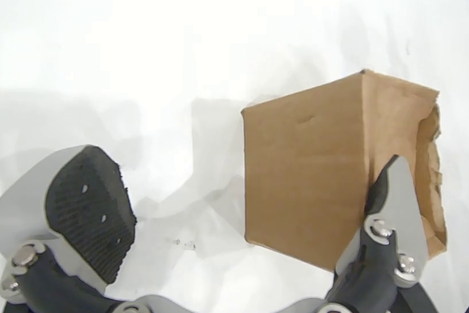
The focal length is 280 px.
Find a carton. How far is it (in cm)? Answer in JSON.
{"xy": [301, 171], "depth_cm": 12.6}
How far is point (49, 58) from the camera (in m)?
0.117
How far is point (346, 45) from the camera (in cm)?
23.9
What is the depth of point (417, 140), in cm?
13.0
